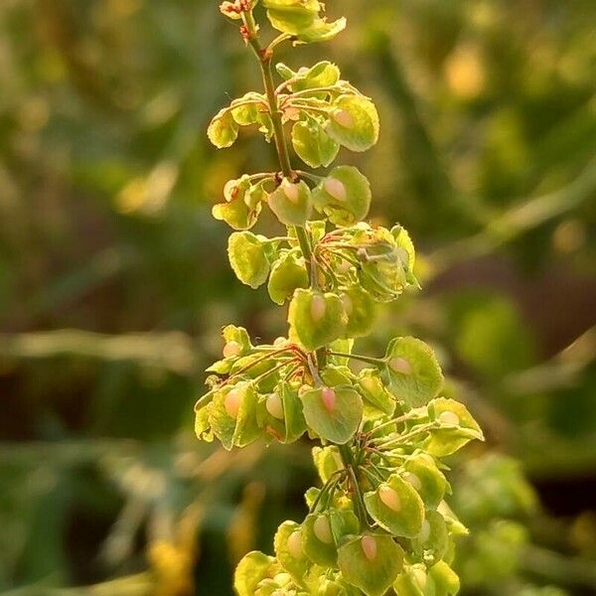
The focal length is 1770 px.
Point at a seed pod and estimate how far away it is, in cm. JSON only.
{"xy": [413, 371], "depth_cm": 14.6}
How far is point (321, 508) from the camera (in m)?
0.147
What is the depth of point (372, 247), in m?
0.139
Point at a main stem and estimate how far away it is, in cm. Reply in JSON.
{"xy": [281, 143], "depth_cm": 13.7}
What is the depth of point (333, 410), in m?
0.140
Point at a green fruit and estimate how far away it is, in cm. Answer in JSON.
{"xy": [316, 318], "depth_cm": 13.8}
